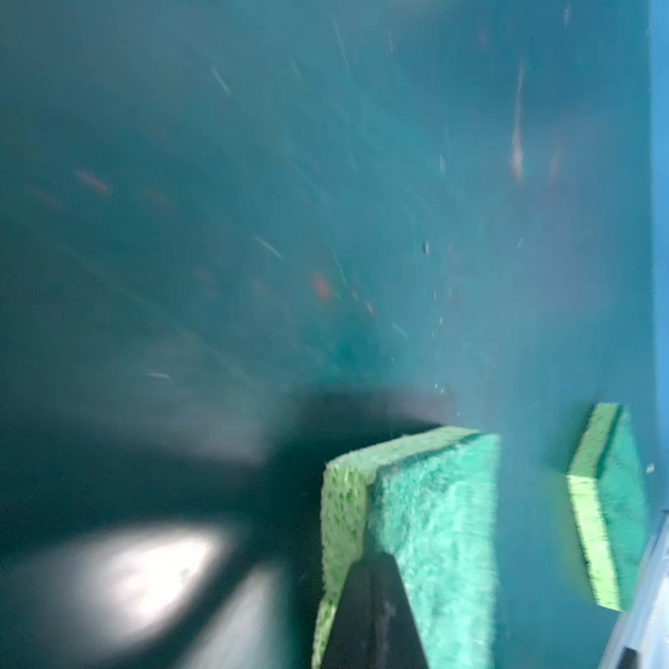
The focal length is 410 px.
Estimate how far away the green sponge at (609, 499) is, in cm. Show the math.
True size ≈ 13.1 cm
Edge pixels: (592, 413), (630, 604)
Size in the image = √((630 − 592)² + (604 − 413)²) = 195 px
Distance = focal length × true size ÷ size in the image = 410 × 13.1 ÷ 195 = 27.5 cm
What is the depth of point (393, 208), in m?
0.13
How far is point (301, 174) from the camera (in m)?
0.11
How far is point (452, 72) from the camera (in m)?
0.16
